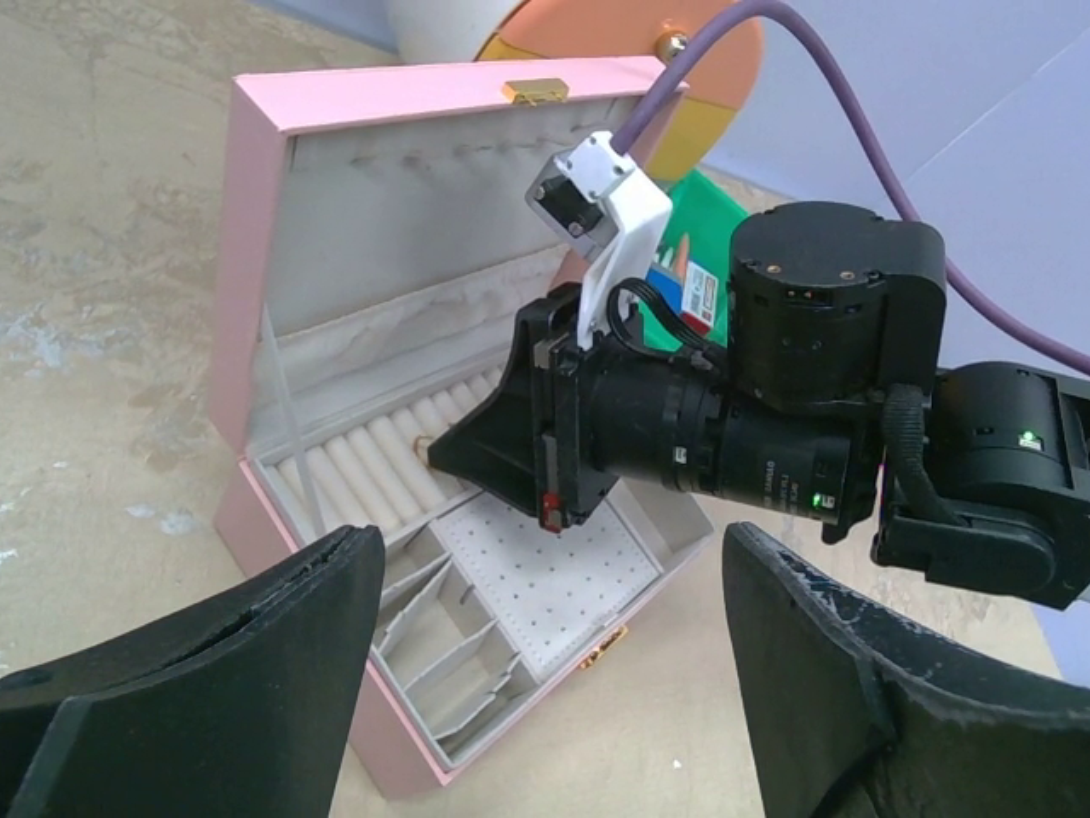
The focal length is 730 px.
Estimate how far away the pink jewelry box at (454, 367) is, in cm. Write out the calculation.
True size ≈ 28.1 cm
Opposite edges: (437, 68), (477, 755)
Size in pixels = √((477 - 437)² + (755 - 68)²) = 688 px
Distance from the camera = focal length × true size / size in pixels = 730 × 28.1 / 688 = 29.8 cm
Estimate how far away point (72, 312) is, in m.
0.40
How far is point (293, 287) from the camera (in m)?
0.29
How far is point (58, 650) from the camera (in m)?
0.33
